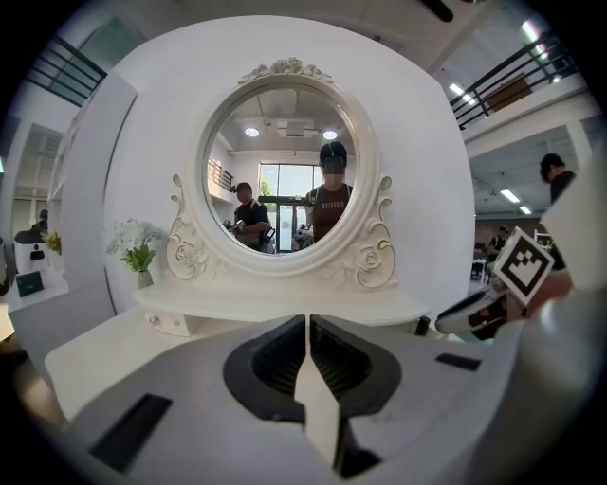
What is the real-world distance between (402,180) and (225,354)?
0.568 meters

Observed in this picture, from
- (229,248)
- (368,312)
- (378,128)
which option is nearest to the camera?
(368,312)

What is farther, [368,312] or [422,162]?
[422,162]

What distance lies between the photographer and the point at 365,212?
1.101 ft

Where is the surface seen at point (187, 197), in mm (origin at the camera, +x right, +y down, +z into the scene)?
(-317, -124, 310)

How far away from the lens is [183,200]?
312mm

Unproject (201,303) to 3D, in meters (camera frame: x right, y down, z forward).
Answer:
(-0.233, 0.136, 0.265)

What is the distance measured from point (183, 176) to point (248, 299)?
37.9 centimetres

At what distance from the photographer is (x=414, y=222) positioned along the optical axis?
41.5cm

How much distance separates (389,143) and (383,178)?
199mm

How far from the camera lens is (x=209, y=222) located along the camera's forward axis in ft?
1.083

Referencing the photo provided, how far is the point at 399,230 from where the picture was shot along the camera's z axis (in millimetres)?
415

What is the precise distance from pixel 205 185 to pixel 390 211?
0.566 meters

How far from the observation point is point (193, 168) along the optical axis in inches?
11.89

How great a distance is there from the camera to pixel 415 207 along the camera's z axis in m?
0.411

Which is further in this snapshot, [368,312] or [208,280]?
[208,280]

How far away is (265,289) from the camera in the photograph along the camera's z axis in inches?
13.96

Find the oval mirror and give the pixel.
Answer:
(280,170)
